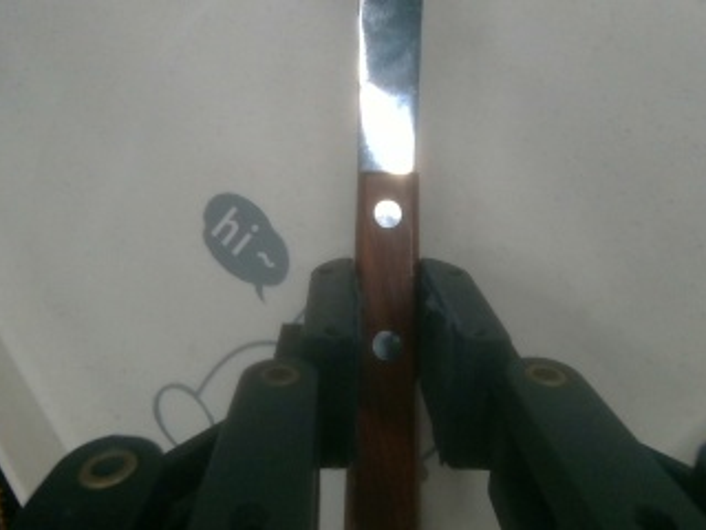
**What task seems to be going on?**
Gripping a knife

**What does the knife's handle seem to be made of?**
It seems to be made of brown wood.

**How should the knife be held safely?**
Hold it firmly by the handle and keep clear of the blade.

**Taking point (519, 365) as the closer one, how much farther is point (36, 244), in centimeters?**
8.2 cm.

**the steel-bladed knife located at (387, 299) further than 4.1 cm from cam
True or false?**
True.

